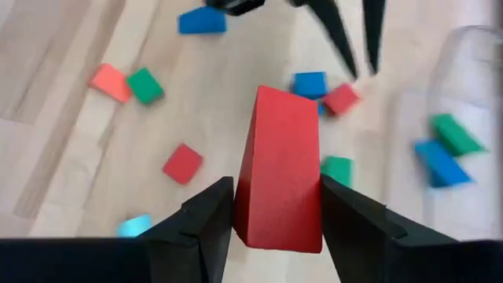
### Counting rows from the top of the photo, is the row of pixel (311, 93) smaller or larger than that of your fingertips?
The row number is smaller for pixel (311, 93).

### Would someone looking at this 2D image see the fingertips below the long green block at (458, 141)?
Yes.

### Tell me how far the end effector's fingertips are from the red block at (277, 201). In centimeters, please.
I'd put it at 1.6cm.

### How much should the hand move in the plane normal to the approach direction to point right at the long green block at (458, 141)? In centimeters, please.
To line the gripper up with the long green block at (458, 141) in its own frame, it should move 23.4cm to the right and 5.0cm down.

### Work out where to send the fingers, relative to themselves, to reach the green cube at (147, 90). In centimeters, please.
13.7cm to the left, 0.8cm up and 20.7cm forward in the hand's frame.

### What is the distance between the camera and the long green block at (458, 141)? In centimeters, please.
30.3cm.

